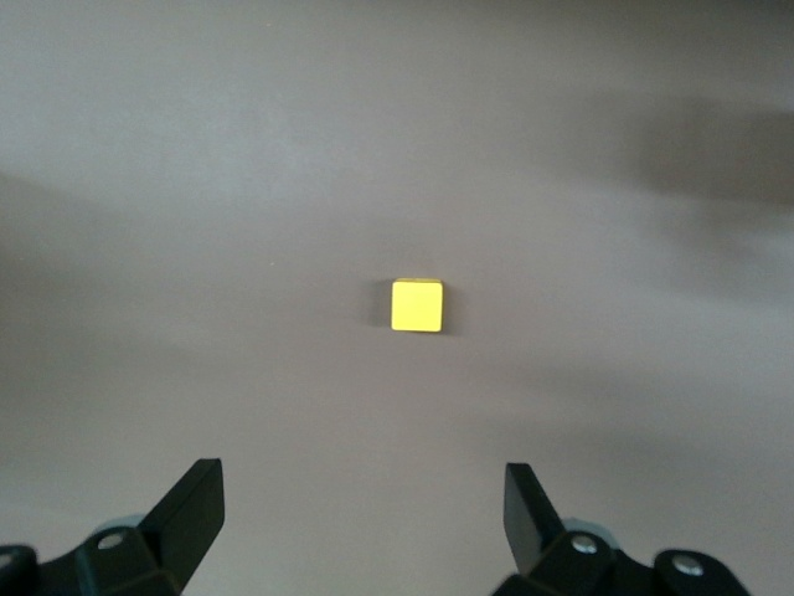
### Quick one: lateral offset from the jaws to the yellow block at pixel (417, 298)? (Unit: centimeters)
For the yellow block at pixel (417, 298): 3 cm right.

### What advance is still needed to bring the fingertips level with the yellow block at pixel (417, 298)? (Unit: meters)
The yellow block at pixel (417, 298) is 0.33 m ahead.

